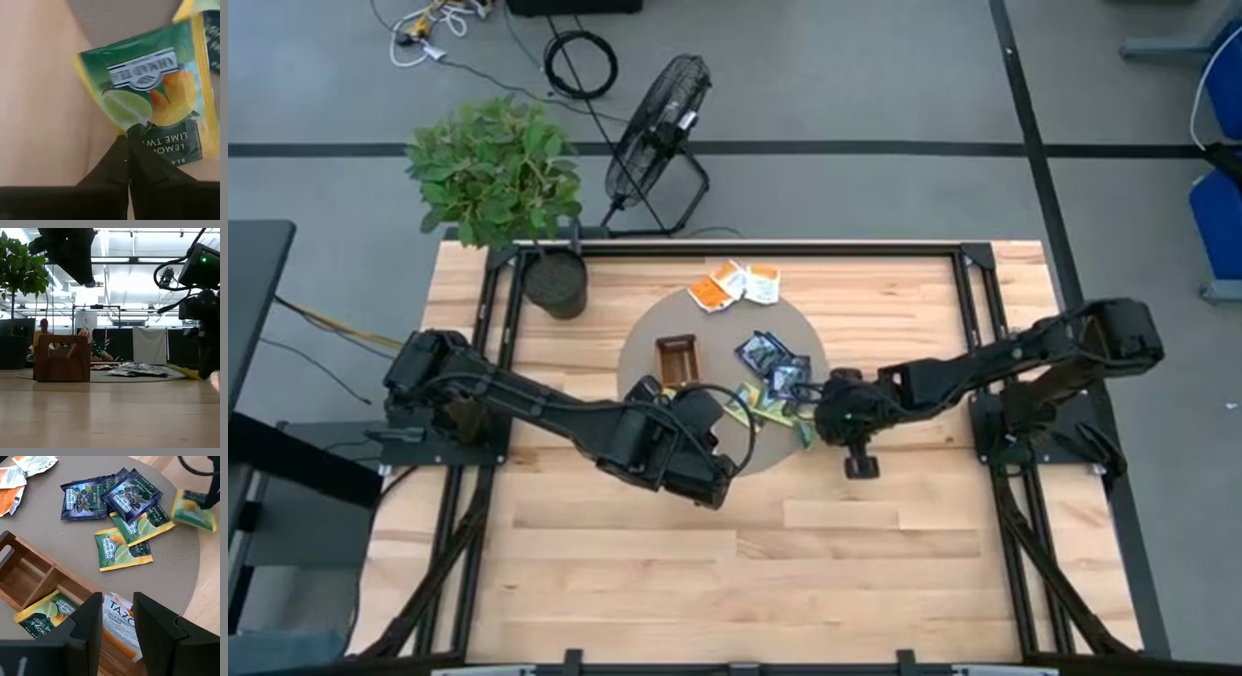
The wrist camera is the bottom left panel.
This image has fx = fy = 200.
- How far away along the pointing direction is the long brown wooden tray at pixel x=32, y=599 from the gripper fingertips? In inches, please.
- 5 in
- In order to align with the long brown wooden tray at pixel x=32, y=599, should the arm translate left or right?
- Left
